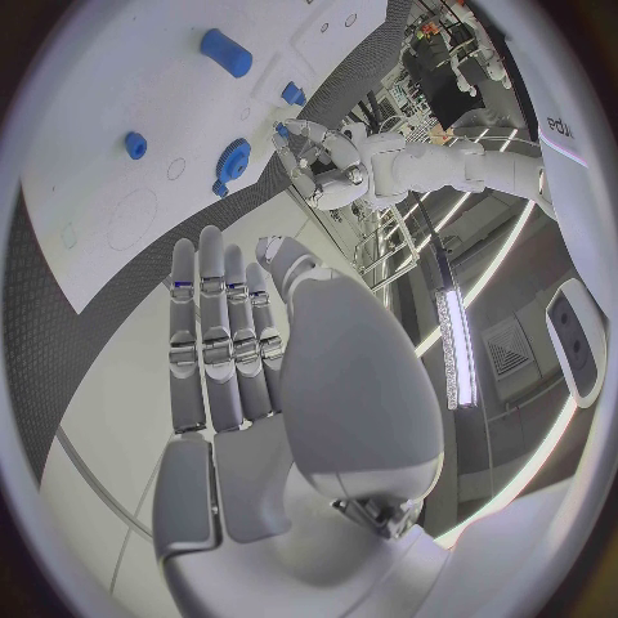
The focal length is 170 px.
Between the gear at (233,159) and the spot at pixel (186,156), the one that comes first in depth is the spot at pixel (186,156).
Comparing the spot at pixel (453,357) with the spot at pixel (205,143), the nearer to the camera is the spot at pixel (205,143).
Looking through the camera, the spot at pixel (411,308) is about 214.7 centimeters away.
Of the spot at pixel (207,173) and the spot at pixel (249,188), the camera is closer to the spot at pixel (207,173).
